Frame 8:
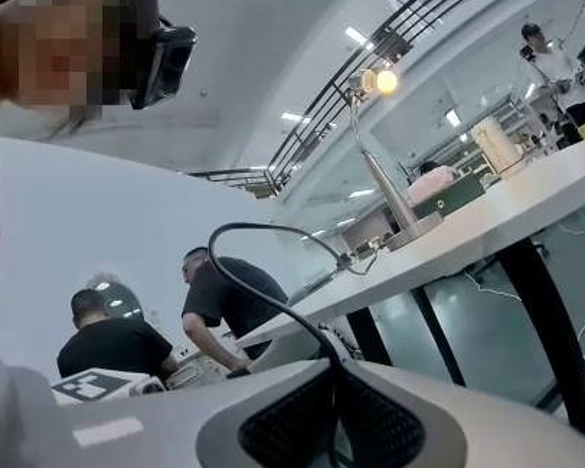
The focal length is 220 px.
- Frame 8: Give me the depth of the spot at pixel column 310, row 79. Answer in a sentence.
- The depth of the spot at pixel column 310, row 79 is 507 centimetres.
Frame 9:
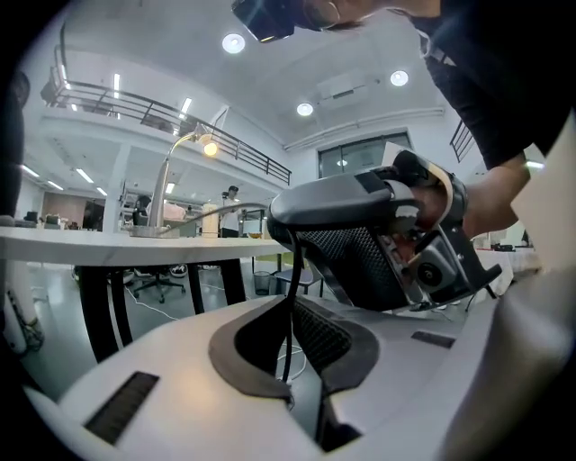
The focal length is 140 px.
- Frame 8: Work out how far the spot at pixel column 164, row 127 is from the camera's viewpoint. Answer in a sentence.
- The depth of the spot at pixel column 164, row 127 is 494 centimetres.
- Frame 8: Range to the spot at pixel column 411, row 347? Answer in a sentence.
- The depth of the spot at pixel column 411, row 347 is 128 centimetres.
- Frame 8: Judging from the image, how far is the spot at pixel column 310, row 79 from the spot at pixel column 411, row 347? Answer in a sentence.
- Taking depth into account, the spot at pixel column 310, row 79 and the spot at pixel column 411, row 347 are 614 centimetres apart.
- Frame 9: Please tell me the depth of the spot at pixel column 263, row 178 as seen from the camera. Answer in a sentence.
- Seen from the camera, the spot at pixel column 263, row 178 lies at a depth of 393 centimetres.
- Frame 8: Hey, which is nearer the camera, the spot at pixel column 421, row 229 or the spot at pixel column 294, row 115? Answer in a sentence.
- Weighing the spot at pixel column 421, row 229 against the spot at pixel column 294, row 115 for camera distance, the nearer is the spot at pixel column 421, row 229.
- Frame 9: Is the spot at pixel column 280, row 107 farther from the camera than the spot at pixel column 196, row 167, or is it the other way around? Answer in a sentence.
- Between the spot at pixel column 280, row 107 and the spot at pixel column 196, row 167, the greater distance from the camera belongs to the spot at pixel column 280, row 107.
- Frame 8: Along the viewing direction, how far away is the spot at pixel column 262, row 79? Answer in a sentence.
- The z-distance from the camera to the spot at pixel column 262, row 79 is 440 centimetres.
